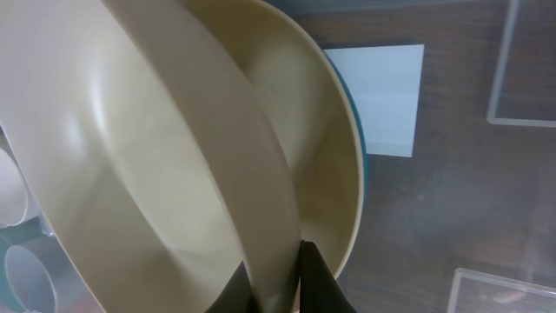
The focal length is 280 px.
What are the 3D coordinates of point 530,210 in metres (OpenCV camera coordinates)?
(0.156, 0.034, 0.171)

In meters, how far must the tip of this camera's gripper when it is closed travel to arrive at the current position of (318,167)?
0.089

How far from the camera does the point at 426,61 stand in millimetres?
177

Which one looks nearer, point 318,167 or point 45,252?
point 318,167

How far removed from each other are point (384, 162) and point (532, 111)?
8.7cm

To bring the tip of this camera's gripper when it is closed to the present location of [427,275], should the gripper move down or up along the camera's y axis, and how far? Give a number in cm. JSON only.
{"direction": "down", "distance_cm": 5.2}

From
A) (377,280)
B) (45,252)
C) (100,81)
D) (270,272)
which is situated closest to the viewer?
(270,272)

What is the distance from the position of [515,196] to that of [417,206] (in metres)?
0.056

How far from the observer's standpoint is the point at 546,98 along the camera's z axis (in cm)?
15.8

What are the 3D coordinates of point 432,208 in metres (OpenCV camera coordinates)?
(0.108, 0.036, 0.193)

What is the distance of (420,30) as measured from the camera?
0.175 metres

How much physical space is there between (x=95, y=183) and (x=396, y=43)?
8.12 inches

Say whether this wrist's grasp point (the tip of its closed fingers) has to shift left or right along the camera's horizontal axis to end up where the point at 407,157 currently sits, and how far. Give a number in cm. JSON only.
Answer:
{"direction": "right", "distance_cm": 9.0}

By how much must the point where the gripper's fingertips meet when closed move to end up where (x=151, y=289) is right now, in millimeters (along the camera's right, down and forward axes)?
(-72, 43, 67)

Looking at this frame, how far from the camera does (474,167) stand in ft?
0.584

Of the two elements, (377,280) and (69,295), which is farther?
(69,295)

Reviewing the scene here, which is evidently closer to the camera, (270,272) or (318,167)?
(270,272)

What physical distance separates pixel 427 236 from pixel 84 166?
228 millimetres

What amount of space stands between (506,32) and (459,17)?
0.086ft

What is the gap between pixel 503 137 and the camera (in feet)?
0.556

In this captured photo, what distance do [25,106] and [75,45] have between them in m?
0.047

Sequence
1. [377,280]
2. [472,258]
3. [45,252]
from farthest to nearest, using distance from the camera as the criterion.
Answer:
1. [45,252]
2. [377,280]
3. [472,258]

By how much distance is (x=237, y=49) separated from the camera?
17.4 cm

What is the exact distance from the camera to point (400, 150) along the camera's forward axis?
0.193m

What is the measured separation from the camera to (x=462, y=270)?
19.3cm

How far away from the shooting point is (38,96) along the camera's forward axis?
14.5 cm

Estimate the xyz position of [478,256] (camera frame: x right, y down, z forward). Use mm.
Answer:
(136, 68, 187)
